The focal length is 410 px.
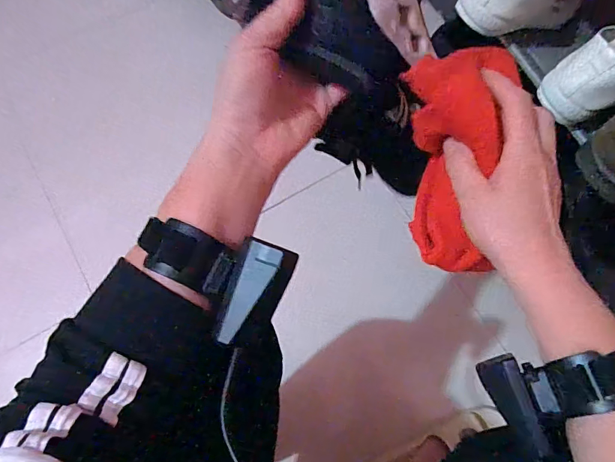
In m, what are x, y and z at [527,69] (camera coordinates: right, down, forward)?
(0.266, -0.193, 0.513)

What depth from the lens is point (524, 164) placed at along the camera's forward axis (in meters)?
0.289

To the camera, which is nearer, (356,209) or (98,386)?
(98,386)

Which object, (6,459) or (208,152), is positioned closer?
(6,459)

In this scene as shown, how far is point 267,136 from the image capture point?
275 mm

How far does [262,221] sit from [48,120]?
700 mm

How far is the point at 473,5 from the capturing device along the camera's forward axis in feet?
1.585

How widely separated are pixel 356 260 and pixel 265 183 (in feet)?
1.775

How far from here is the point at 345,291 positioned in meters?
0.803

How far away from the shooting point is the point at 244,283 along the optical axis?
25.3 cm

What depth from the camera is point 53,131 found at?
1.075m

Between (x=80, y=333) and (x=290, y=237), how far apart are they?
0.557m

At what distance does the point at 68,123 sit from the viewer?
113.3 cm

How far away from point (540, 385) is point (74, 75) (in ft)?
4.865

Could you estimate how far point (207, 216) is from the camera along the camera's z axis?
269 millimetres

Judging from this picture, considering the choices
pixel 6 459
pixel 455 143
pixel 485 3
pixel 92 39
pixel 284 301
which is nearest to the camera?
pixel 6 459

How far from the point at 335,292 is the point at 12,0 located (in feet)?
3.959

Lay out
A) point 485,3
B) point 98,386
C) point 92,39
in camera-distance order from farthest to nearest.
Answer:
point 92,39 > point 485,3 > point 98,386

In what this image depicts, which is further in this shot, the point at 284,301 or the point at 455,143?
the point at 284,301

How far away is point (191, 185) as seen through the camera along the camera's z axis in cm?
27.1

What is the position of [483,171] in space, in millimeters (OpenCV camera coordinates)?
(134, -44, 319)

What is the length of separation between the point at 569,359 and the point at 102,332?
0.295m

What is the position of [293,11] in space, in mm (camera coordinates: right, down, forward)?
(-9, -136, 270)
